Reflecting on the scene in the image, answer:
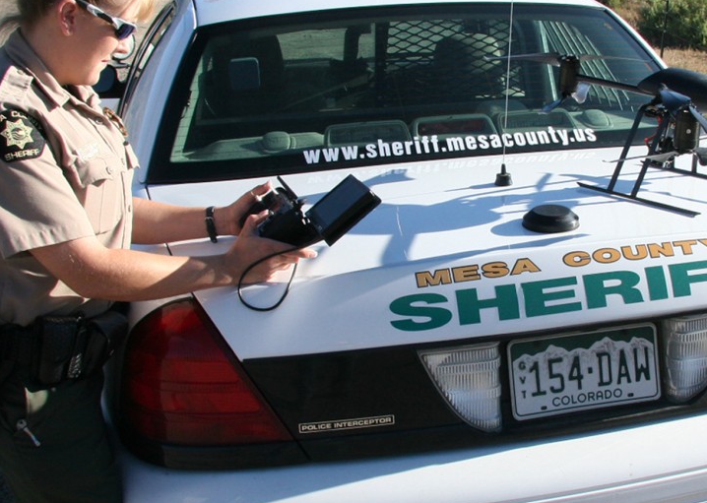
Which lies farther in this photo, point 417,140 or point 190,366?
point 417,140

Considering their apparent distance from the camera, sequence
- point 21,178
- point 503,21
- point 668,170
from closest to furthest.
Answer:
1. point 21,178
2. point 668,170
3. point 503,21

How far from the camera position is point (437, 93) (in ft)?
9.65

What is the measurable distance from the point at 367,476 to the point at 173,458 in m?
0.39

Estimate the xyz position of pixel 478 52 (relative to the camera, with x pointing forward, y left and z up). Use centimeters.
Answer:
(303, -41, 65)

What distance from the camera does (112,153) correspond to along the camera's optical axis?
200 centimetres

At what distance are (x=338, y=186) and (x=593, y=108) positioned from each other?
1333 mm

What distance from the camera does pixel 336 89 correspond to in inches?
117

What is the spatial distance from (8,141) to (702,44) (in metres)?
12.9

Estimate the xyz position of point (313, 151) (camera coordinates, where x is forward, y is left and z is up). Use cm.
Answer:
(263, 11, 28)

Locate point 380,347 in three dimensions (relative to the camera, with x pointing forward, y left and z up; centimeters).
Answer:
(186, -5, -19)

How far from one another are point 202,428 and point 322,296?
0.35 metres

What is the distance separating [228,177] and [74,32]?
0.77m

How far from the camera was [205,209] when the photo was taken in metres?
2.23

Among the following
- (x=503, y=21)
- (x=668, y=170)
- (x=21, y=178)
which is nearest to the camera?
(x=21, y=178)

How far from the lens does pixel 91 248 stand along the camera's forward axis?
70.5 inches

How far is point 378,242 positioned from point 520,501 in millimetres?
595

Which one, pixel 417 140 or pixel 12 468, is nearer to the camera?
pixel 12 468

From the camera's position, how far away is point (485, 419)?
1.93m

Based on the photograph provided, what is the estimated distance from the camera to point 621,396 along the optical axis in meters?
1.96

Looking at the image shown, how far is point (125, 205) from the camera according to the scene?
6.61ft

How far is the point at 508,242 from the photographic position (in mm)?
1943
